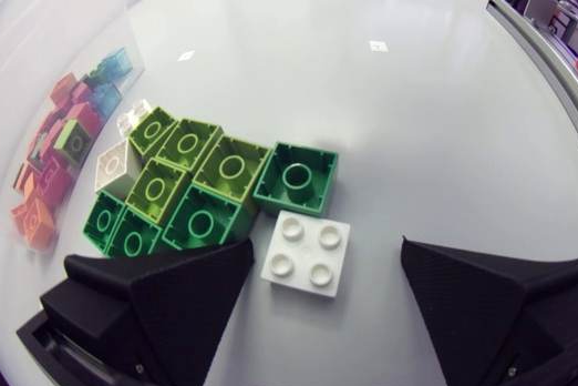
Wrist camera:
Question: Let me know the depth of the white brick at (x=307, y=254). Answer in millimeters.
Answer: 98

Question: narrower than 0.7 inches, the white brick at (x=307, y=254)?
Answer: no

